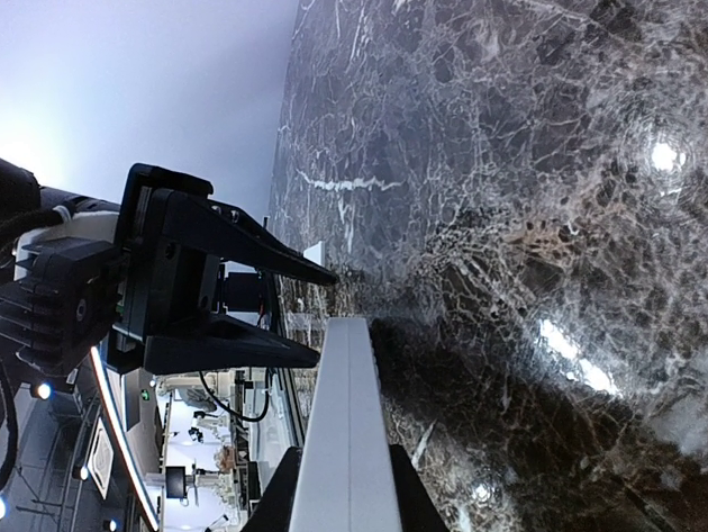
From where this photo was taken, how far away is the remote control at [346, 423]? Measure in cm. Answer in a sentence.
From where the picture was taken, the remote control at [346, 423] is about 8.8 cm away.

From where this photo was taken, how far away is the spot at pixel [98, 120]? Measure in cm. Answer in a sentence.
From where the picture was taken, the spot at pixel [98, 120] is about 56.8 cm away.

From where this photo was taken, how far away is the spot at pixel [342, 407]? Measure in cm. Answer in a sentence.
From where the picture was taken, the spot at pixel [342, 407] is about 9.5 cm away.

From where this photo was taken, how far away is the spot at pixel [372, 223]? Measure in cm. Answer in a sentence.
From where the picture was taken, the spot at pixel [372, 223] is about 19.3 cm away.

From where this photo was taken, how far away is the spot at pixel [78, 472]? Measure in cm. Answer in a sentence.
From where the picture was taken, the spot at pixel [78, 472] is about 341.3 cm away.

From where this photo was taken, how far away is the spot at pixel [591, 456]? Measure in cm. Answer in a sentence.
From where the picture was taken, the spot at pixel [591, 456] is about 6.4 cm away.

